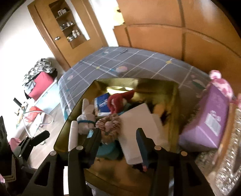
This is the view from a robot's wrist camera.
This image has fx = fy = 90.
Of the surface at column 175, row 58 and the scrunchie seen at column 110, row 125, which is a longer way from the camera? The surface at column 175, row 58
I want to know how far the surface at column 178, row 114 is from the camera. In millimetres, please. Approx. 161 mm
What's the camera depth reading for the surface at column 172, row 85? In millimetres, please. Approx. 219 mm
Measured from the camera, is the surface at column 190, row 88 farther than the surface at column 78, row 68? No
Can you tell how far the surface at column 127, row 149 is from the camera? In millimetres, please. Approx. 148 mm
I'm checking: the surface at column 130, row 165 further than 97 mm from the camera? Yes
